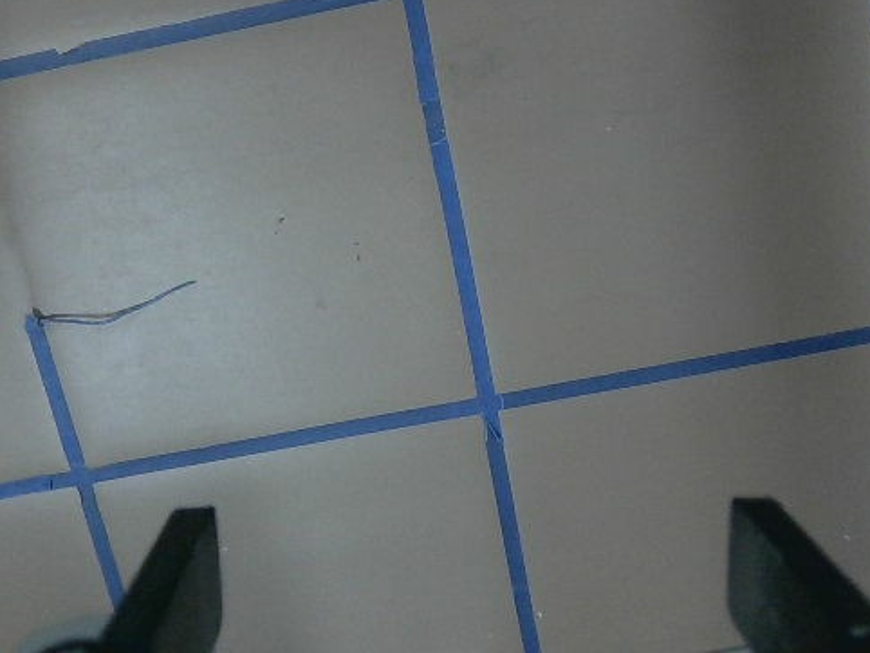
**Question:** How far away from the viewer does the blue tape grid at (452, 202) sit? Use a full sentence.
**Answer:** The picture puts the blue tape grid at (452, 202) at a depth of 463 mm.

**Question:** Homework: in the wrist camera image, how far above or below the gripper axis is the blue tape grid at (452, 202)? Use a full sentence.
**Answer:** The TCP, moving up or down in the tool frame to center on the blue tape grid at (452, 202), needs to go 33 mm up.

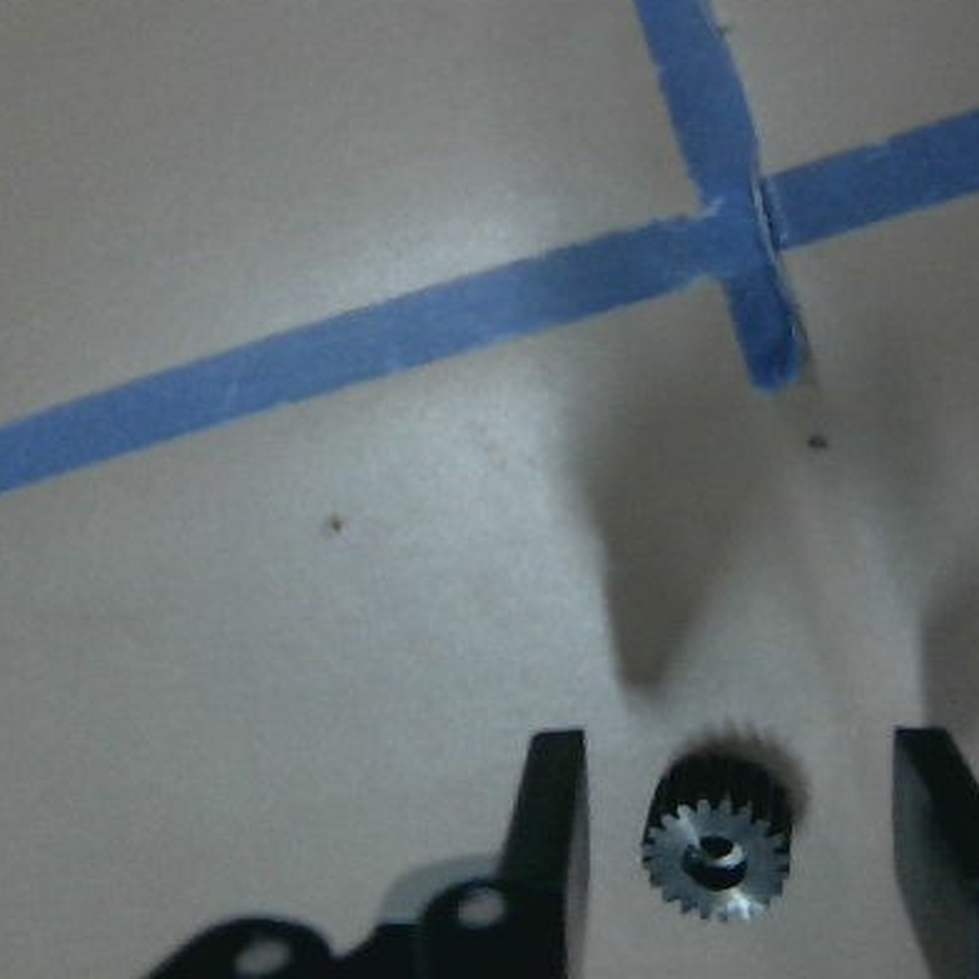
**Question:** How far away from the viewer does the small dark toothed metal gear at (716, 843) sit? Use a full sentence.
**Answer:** The picture puts the small dark toothed metal gear at (716, 843) at a depth of 171 mm.

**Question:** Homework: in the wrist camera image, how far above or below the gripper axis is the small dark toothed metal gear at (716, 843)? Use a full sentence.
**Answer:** The TCP, moving up or down in the tool frame to center on the small dark toothed metal gear at (716, 843), needs to go 12 mm down.

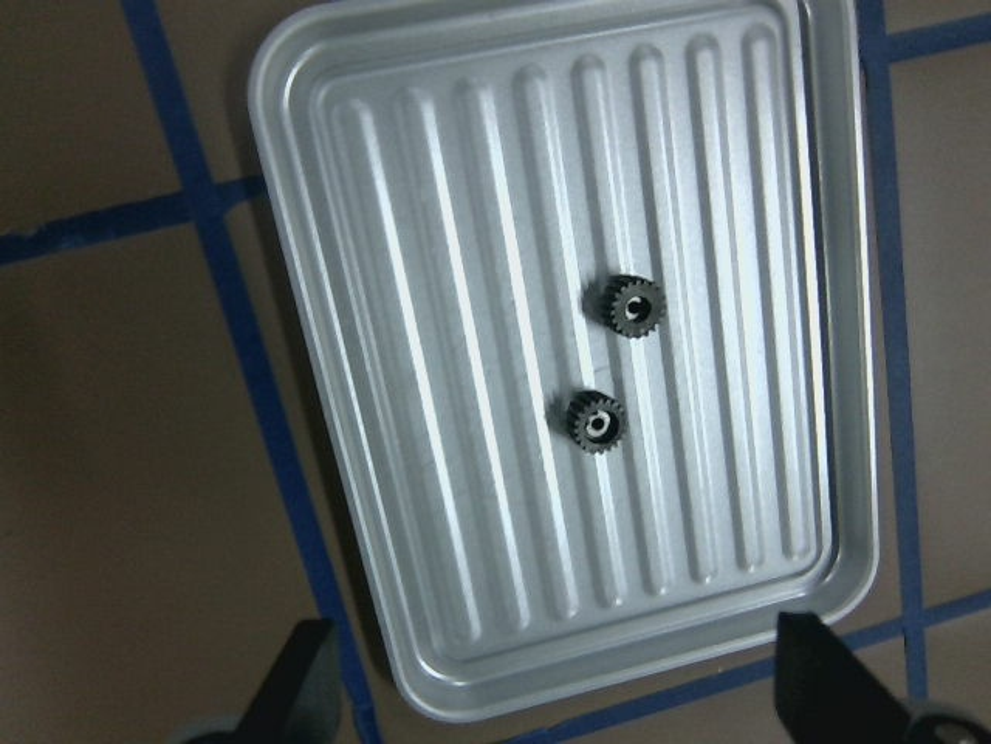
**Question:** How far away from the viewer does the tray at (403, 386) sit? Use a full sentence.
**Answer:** The picture puts the tray at (403, 386) at a depth of 262 mm.

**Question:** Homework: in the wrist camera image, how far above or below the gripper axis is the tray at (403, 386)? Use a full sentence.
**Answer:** The TCP, moving up or down in the tool frame to center on the tray at (403, 386), needs to go 41 mm up.

